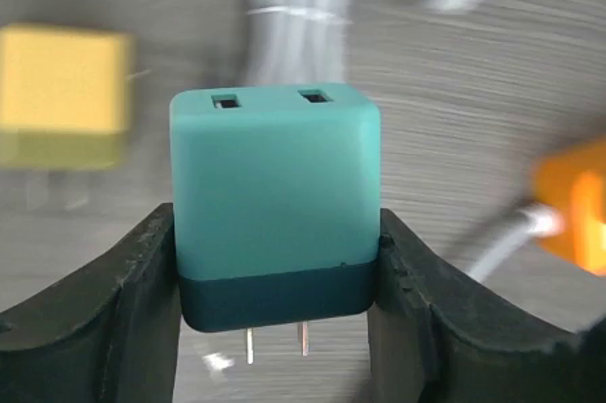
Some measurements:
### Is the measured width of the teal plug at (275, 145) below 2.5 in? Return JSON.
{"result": true}

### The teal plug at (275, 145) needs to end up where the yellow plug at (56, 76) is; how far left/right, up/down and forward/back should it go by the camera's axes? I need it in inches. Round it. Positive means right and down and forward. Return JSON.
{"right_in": -3, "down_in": -1, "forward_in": 3}

